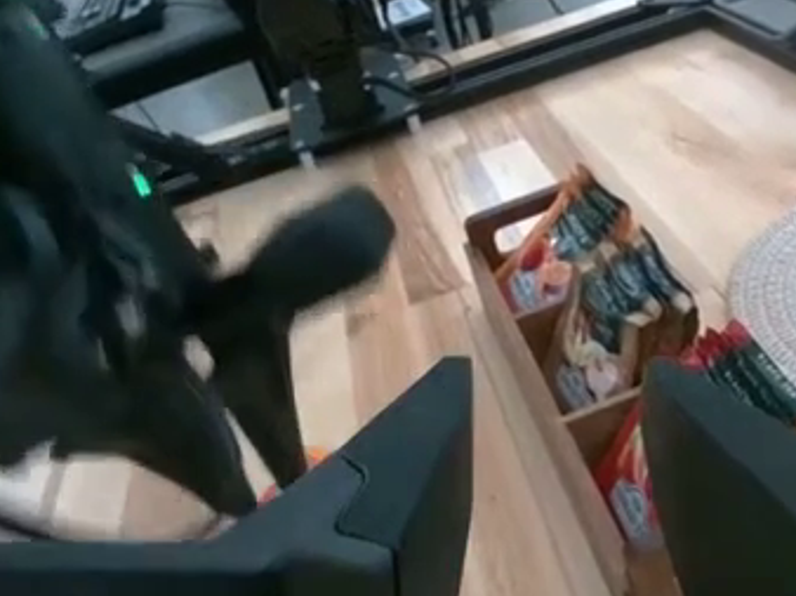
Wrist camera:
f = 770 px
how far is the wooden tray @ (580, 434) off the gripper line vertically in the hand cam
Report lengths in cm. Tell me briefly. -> Move 12.6 cm down.
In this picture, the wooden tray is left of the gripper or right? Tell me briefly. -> I'd say right.
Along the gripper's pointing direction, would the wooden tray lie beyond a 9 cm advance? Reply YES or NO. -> YES
